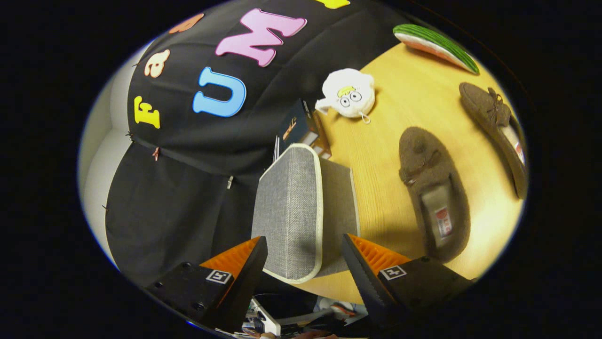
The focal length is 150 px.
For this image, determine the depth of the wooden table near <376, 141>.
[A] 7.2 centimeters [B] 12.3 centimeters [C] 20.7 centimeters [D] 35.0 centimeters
[D] 35.0 centimeters

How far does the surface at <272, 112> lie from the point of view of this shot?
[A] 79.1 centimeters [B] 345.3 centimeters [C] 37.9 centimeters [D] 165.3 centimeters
[A] 79.1 centimeters

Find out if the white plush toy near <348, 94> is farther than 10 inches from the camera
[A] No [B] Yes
[B] Yes

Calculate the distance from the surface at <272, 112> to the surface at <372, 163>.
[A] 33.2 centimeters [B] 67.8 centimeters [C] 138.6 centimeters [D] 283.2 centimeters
[B] 67.8 centimeters

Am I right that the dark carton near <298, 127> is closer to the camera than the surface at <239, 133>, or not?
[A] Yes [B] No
[A] Yes

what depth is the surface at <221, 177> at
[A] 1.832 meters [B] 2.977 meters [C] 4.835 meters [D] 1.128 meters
[D] 1.128 meters

